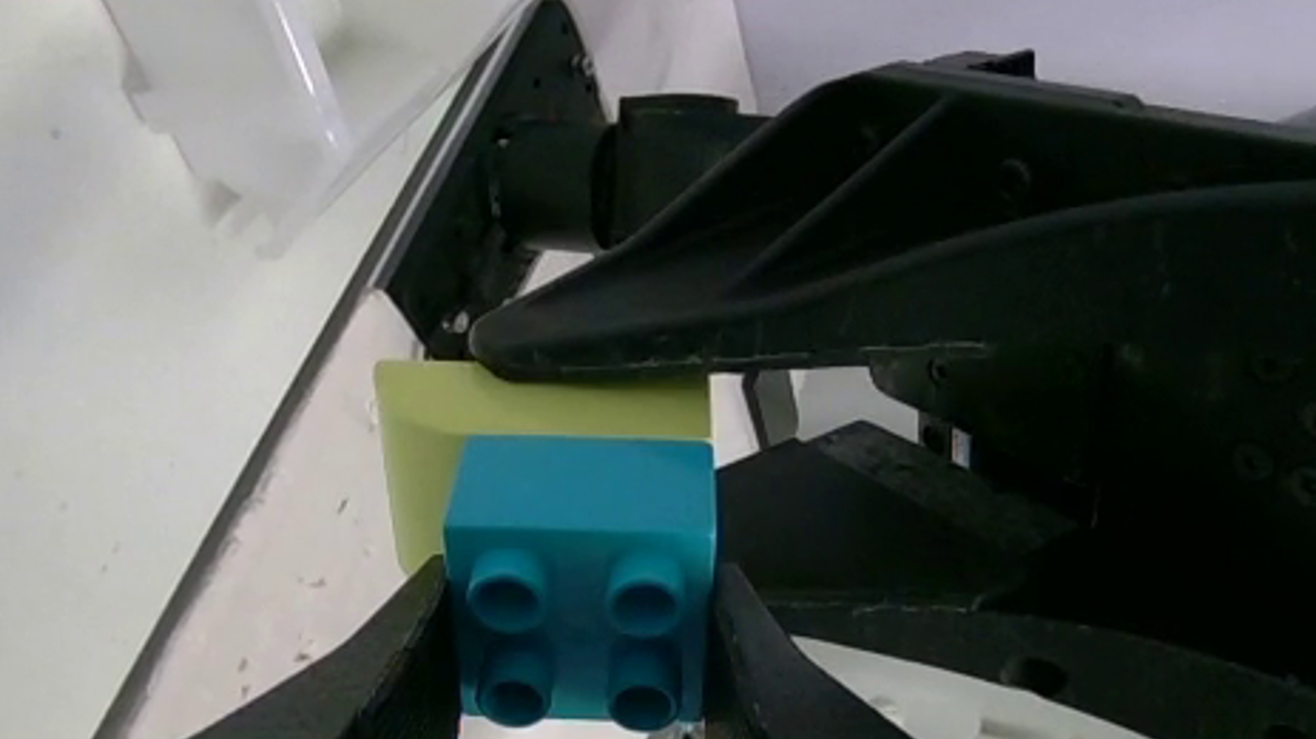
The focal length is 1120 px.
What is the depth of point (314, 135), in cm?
33.3
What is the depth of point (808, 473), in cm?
18.5
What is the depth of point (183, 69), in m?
0.343
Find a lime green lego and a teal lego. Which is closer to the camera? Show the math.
Lime green lego: at (436, 405), depth ≈ 14.4 cm
Teal lego: at (581, 541), depth ≈ 12.2 cm
Depths: 12.2 < 14.4
Closer to the camera: teal lego
